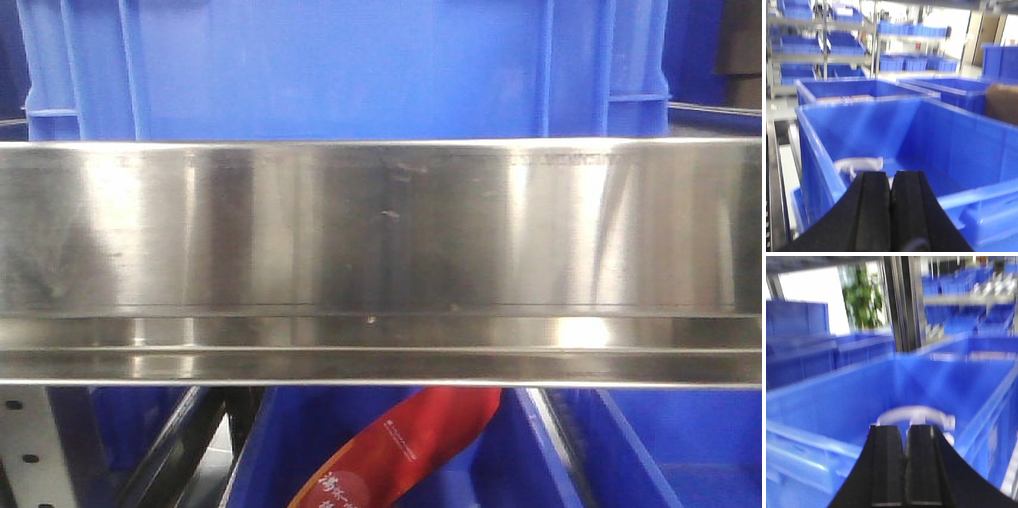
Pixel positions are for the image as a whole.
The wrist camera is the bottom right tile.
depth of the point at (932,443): 10.0 cm
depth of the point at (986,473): 35.9 cm
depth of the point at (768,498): 36.5 cm
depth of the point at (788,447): 28.6 cm
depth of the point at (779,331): 104.6 cm
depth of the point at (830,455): 25.3 cm
